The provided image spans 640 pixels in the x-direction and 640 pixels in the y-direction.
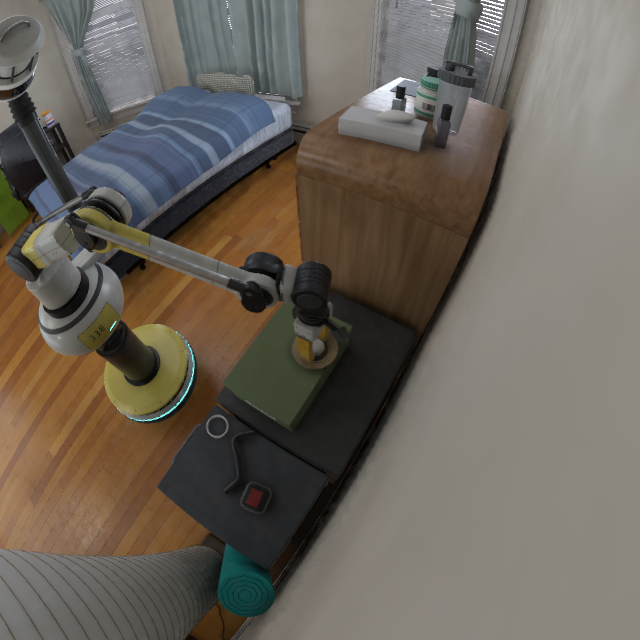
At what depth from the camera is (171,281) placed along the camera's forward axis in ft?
6.064

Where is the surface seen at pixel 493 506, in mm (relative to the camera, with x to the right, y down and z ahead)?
(54, 58, 78)

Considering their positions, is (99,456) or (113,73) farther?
(113,73)

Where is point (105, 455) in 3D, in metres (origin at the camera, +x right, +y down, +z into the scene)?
(-1.101, 0.696, 1.284)

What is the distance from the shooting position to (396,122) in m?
0.640

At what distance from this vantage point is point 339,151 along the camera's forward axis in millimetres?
675

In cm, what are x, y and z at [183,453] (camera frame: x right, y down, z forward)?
(-38.3, 37.4, 78.8)

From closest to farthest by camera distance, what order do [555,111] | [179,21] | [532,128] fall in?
[555,111] → [532,128] → [179,21]

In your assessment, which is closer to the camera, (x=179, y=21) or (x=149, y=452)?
(x=149, y=452)

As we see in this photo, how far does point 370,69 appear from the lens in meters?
1.735

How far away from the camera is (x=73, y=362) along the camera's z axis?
1.552 m

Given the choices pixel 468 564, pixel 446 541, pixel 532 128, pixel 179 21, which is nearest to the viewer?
pixel 468 564

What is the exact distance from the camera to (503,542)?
0.060m

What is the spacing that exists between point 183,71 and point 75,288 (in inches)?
127.02

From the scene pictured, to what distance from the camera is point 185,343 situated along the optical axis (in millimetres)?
1379

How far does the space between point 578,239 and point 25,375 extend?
2549 mm

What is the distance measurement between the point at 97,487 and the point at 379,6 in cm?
318.2

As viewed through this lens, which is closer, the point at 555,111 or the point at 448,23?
the point at 555,111

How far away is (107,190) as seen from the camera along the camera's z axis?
0.468 m

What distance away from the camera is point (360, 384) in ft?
2.976

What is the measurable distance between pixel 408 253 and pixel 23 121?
105.2 cm

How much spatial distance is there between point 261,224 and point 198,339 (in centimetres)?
91.7

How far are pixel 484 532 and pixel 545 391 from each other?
0.162 ft
